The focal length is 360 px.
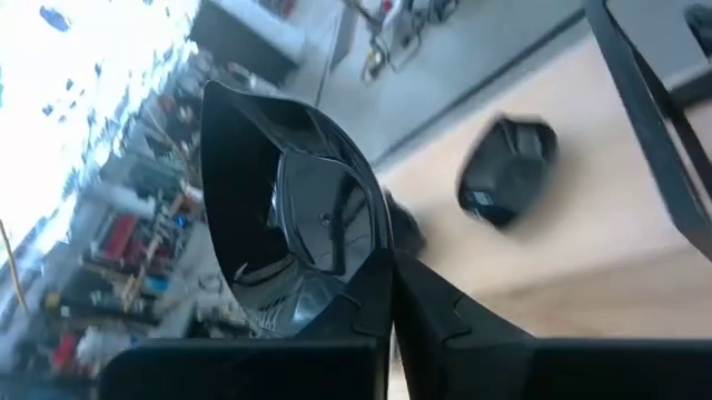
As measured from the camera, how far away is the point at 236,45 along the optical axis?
180.71 inches

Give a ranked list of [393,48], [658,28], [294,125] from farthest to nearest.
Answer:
[393,48] > [658,28] > [294,125]

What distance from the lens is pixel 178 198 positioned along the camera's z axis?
13.741ft

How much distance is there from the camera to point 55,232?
349.6 cm

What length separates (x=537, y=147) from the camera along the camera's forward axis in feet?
0.906

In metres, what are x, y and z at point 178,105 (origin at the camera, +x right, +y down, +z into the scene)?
(-2.080, -1.143, 4.240)

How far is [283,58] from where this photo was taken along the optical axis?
488.9cm

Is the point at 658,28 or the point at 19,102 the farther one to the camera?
the point at 19,102

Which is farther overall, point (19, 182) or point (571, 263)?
point (19, 182)

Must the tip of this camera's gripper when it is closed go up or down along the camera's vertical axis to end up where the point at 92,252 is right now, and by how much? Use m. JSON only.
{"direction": "down", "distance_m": 0.489}

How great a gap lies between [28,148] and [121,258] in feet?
4.362

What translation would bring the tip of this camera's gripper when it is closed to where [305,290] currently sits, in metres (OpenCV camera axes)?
(-0.028, 0.012, 0.016)

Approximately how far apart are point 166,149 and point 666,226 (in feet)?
15.188

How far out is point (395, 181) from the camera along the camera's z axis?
1.539 ft

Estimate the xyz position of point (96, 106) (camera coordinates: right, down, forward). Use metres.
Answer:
(-2.705, -1.004, 3.753)

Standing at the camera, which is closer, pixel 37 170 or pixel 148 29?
pixel 37 170

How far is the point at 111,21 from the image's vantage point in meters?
3.832

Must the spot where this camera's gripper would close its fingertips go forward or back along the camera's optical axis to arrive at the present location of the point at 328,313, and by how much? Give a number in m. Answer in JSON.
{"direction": "back", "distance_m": 0.042}

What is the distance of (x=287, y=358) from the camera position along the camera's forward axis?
0.118 feet

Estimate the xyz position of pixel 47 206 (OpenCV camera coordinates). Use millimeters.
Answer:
(-2986, 35, 3485)

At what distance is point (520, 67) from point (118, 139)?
3939 mm

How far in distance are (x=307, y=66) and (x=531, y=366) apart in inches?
209.47

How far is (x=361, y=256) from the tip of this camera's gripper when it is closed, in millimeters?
11

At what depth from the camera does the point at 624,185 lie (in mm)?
232

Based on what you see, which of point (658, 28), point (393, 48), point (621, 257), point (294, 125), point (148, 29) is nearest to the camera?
point (294, 125)

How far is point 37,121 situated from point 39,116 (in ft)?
0.192

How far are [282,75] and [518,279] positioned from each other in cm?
507.5
